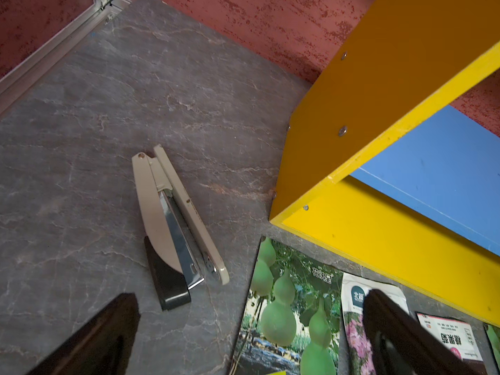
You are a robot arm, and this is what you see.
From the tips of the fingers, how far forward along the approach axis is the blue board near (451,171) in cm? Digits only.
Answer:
15.3
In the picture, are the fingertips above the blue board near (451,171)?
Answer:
No.
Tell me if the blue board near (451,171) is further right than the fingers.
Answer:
Yes.
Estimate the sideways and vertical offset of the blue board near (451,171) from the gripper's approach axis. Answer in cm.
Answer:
20.8 to the right, then 2.4 down
